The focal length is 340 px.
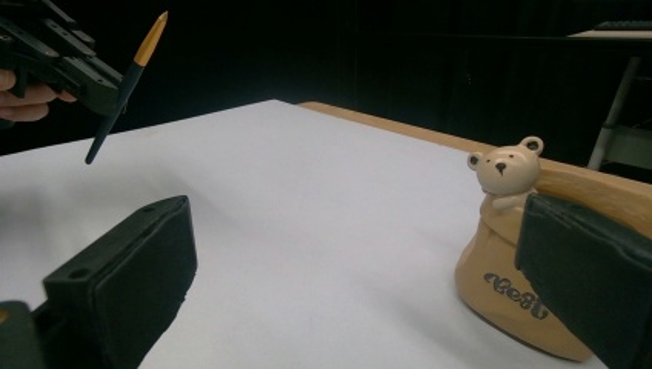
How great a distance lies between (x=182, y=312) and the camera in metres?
0.210

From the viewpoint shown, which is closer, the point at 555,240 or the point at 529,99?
the point at 555,240

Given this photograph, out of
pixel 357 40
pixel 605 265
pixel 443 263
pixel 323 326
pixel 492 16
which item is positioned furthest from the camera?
pixel 492 16

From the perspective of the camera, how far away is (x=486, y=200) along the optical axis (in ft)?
0.589

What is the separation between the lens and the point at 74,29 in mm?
262

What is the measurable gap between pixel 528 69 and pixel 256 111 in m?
1.773

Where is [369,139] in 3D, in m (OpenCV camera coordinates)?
(0.064, -0.065, 0.483)

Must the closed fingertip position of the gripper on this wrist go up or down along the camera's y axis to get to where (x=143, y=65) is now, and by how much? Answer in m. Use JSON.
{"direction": "up", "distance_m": 0.086}

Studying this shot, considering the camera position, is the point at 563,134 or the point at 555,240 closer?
the point at 555,240

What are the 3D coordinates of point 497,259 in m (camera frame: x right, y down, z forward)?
(0.091, 0.040, 0.176)

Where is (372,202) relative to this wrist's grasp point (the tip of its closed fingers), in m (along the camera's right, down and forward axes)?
(0.037, 0.011, 0.213)

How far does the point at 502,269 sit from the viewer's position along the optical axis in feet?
0.573

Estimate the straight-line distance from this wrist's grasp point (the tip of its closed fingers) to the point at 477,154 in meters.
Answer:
0.099

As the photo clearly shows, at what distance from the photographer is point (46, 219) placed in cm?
31.0

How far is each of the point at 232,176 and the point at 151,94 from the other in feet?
2.523

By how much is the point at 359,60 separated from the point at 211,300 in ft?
4.813

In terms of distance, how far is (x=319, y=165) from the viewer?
407 mm

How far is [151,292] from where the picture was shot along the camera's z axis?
64mm

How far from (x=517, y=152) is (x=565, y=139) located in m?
2.063

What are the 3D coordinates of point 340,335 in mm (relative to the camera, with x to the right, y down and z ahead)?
(9, 88, 192)

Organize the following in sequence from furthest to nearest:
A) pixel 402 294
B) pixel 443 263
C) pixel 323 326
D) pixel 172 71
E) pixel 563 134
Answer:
pixel 563 134 > pixel 172 71 > pixel 443 263 > pixel 402 294 > pixel 323 326

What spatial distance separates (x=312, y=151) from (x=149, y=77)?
0.768m

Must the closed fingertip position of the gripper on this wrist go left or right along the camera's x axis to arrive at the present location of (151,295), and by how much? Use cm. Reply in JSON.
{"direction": "left", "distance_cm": 4.3}

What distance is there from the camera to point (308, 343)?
189 mm

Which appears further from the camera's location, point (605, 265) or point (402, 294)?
point (402, 294)

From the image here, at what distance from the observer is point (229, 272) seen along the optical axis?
0.242 m

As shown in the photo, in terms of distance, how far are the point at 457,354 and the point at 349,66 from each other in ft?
4.925
